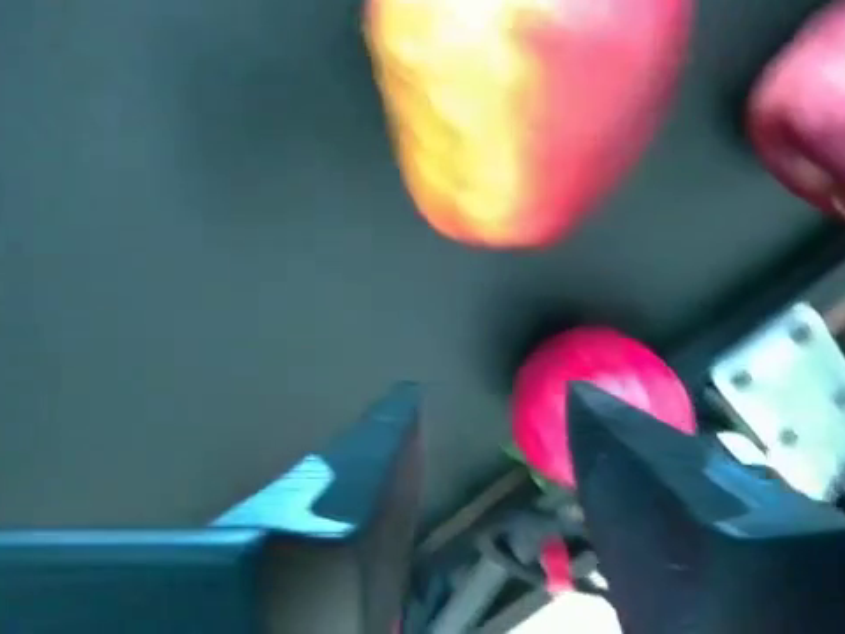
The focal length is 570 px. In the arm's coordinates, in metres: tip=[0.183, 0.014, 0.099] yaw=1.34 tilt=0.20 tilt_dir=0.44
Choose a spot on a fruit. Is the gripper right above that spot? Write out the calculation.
Fruit: at (590, 353)
Spot straight below the gripper: (444, 205)
Gap right in the picture ≈ 0.053 m
Gap up in the picture ≈ -0.051 m
Picture right, in the arm's axes = (cos(yaw), sin(yaw)) = (cos(1.34), sin(1.34)) = (0.229, 0.973)
Picture up, in the arm's axes = (-sin(yaw), cos(yaw)) = (-0.973, 0.229)
Move = gap right * picture right + gap up * picture up = 0.053 * (0.229, 0.973) + (-0.051) * (-0.973, 0.229) = (0.062, 0.040) m
Goal = tip + move = (0.183, 0.014) + (0.062, 0.040) = (0.245, 0.054) m
Distance to move = sqrt(0.062^2 + 0.040^2) = 0.074 m
Lined up (within 0.02 m)? 0.074 >= 0.02, so no
